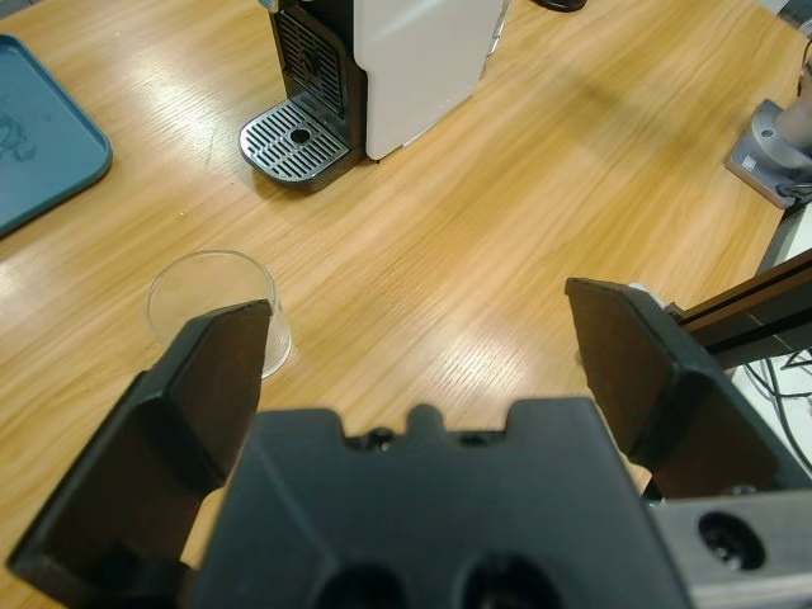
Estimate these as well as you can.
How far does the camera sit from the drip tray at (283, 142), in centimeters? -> 34.6
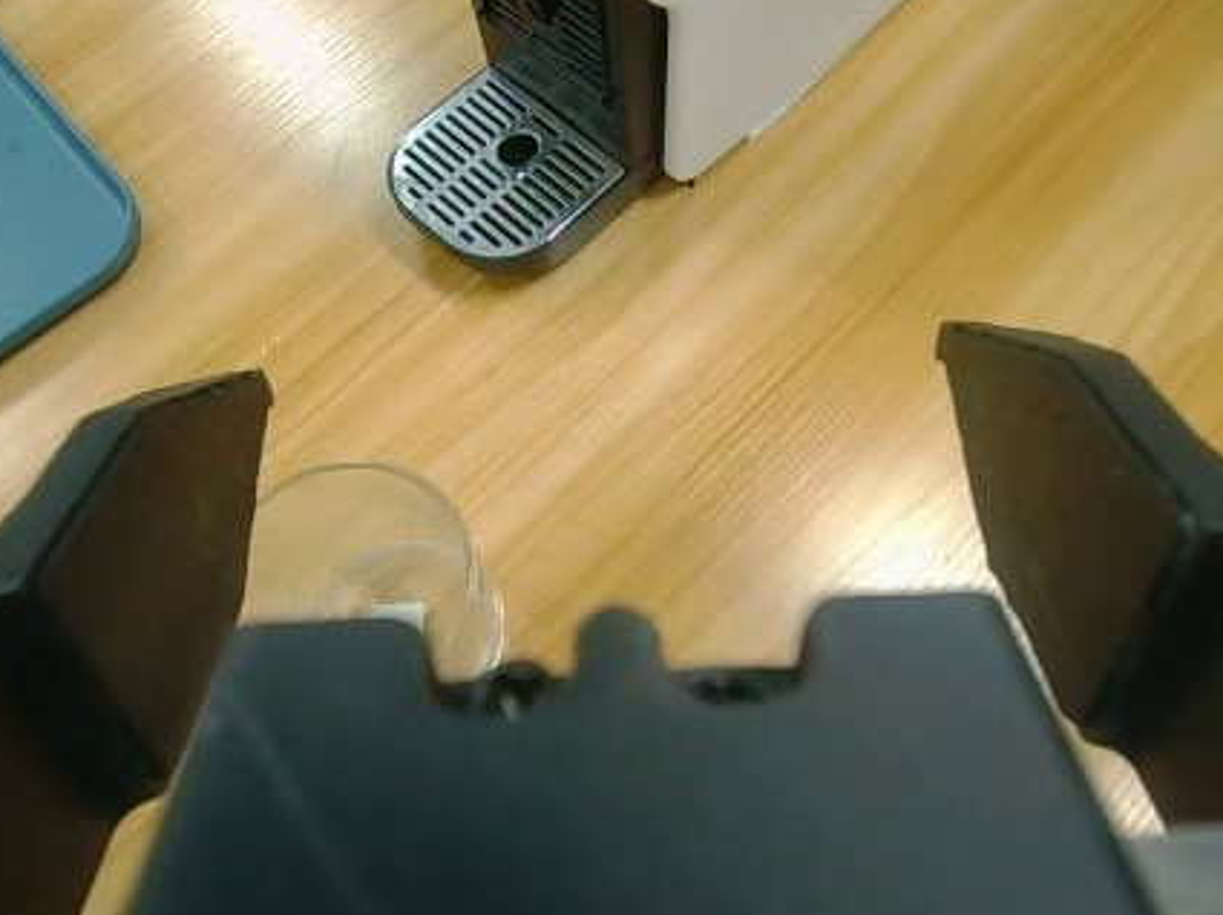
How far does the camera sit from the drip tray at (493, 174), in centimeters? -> 35.2
